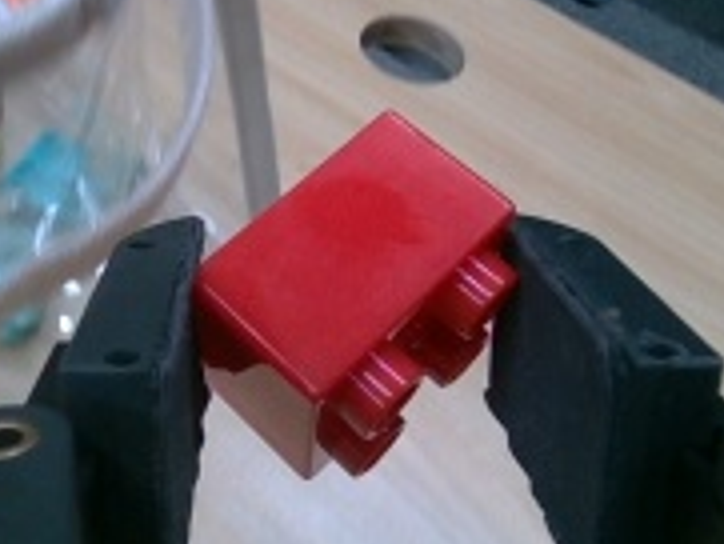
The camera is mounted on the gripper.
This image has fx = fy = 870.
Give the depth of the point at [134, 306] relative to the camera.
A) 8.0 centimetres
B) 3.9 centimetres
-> A
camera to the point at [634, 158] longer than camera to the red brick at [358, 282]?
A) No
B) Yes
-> B
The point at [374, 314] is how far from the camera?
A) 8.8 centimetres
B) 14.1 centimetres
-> A
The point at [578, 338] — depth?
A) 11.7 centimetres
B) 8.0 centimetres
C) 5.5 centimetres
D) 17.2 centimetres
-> B
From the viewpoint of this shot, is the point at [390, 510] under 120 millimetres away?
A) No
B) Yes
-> A
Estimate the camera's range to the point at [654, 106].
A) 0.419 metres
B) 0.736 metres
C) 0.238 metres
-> A
